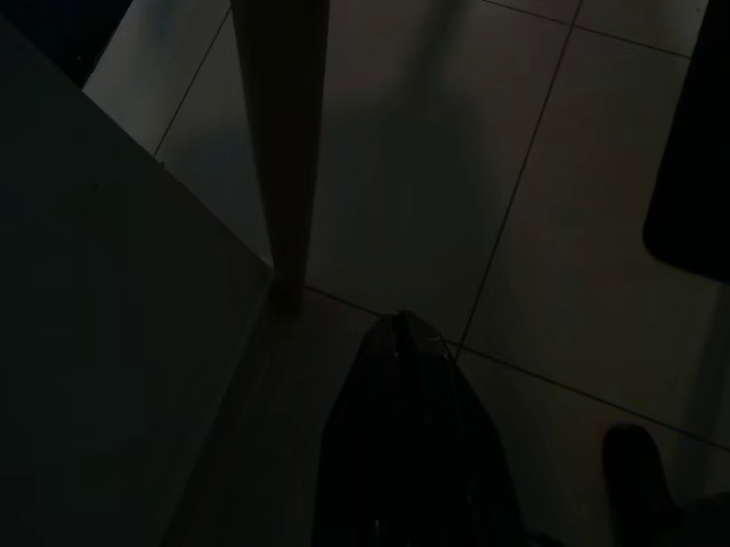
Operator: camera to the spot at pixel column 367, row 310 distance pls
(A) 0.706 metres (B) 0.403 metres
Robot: A
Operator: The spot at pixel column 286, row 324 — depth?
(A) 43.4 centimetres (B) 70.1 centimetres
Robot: B
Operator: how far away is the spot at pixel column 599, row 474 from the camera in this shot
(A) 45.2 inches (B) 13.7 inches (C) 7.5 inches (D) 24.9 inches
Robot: D
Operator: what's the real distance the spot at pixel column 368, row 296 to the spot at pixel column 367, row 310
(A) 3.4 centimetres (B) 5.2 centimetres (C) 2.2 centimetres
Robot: C
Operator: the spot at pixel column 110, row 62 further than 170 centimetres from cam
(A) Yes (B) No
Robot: B
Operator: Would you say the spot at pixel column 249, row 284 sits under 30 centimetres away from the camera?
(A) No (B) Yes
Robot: A
